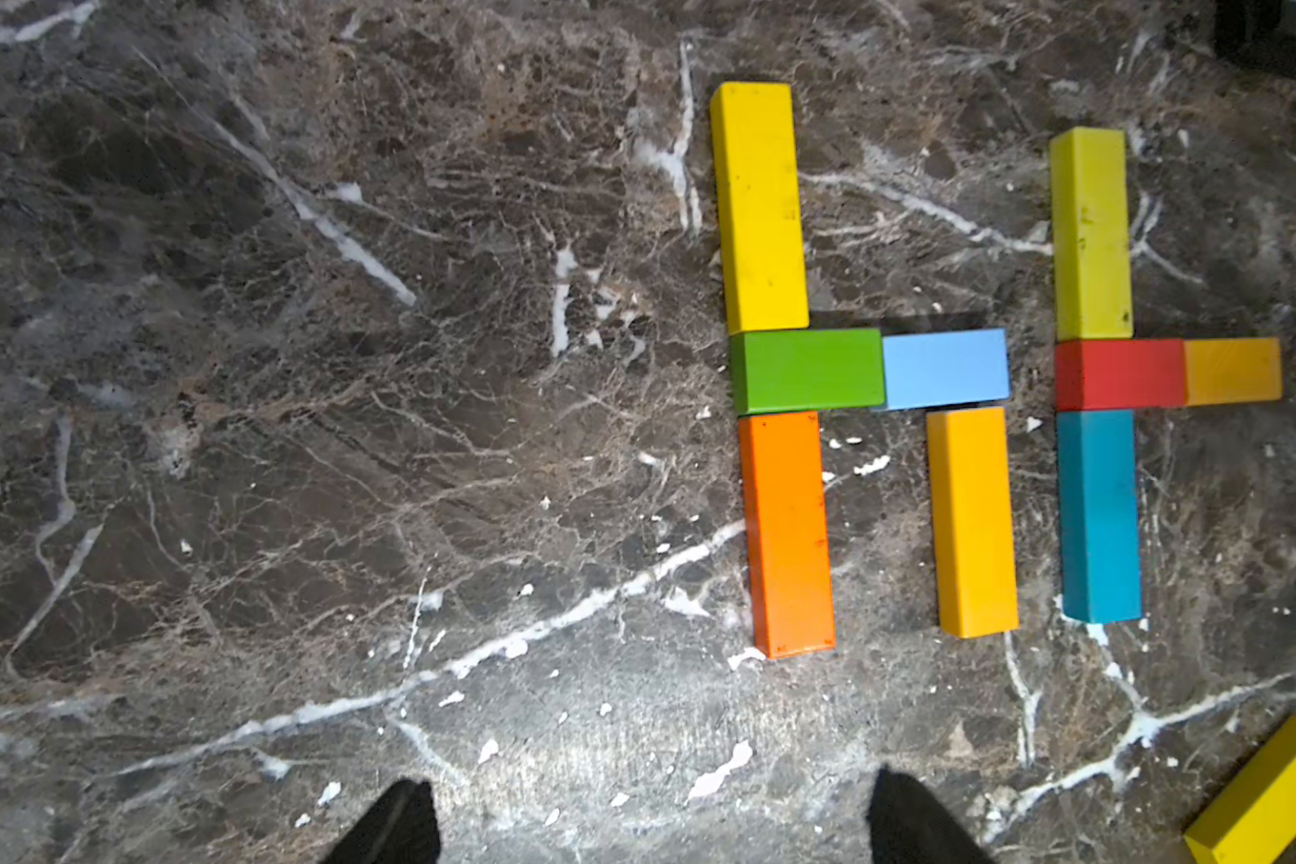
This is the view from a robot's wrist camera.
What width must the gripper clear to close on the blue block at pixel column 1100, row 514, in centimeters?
I'd estimate 3.5 cm.
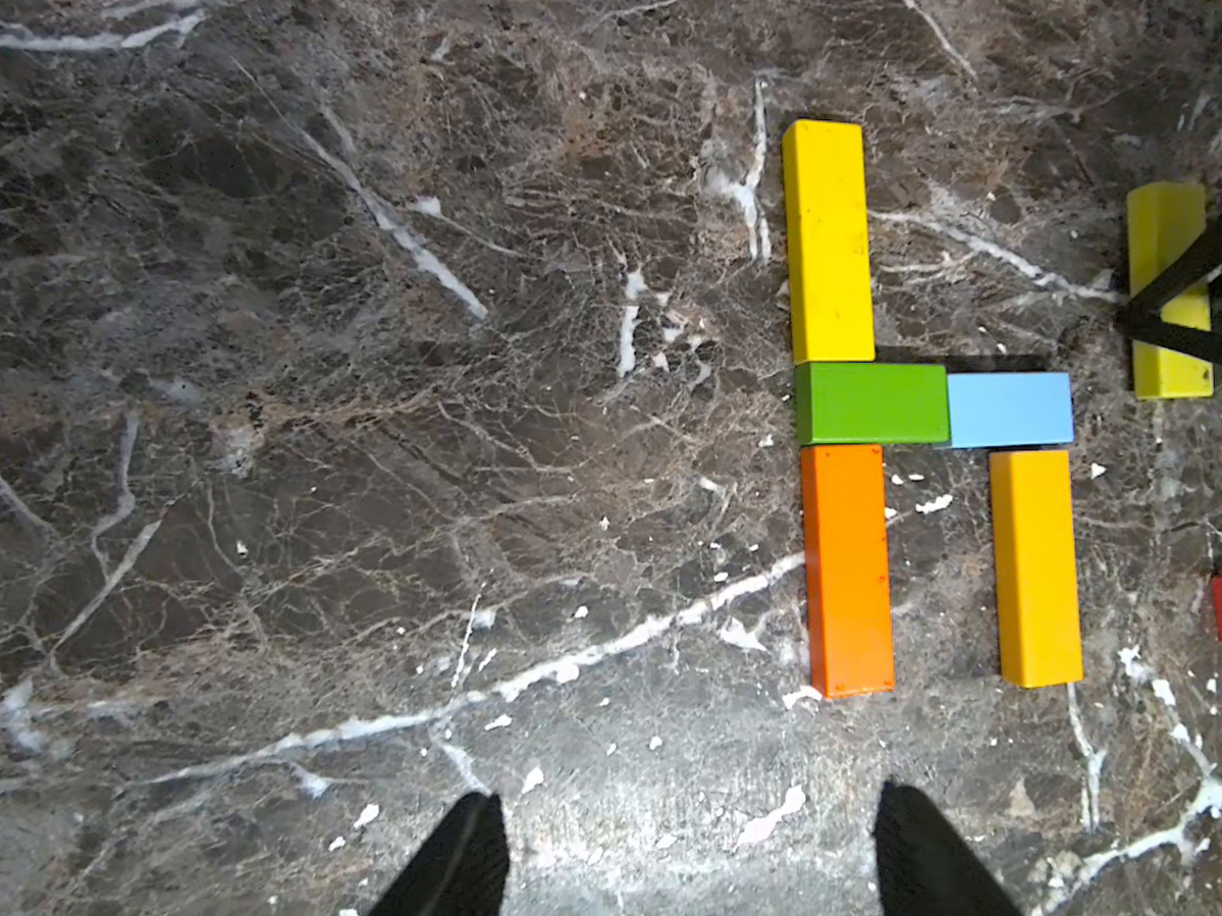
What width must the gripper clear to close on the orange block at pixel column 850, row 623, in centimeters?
I'd estimate 3.2 cm.
